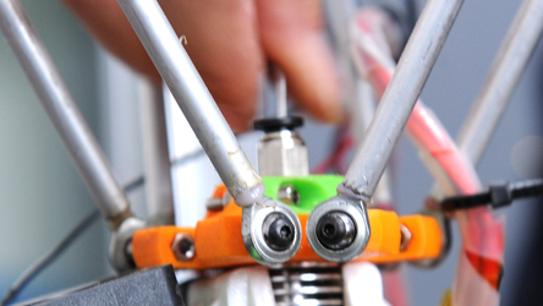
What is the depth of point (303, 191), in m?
0.419
